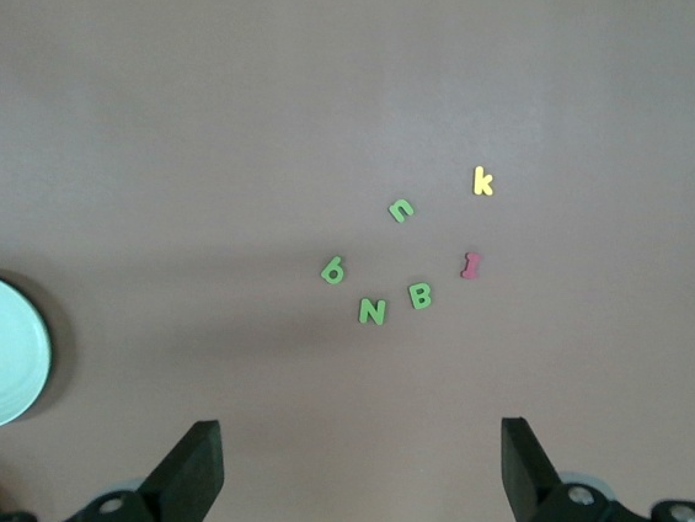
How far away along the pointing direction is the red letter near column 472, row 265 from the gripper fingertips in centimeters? 42.9
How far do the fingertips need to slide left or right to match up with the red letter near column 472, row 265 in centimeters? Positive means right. 11.3
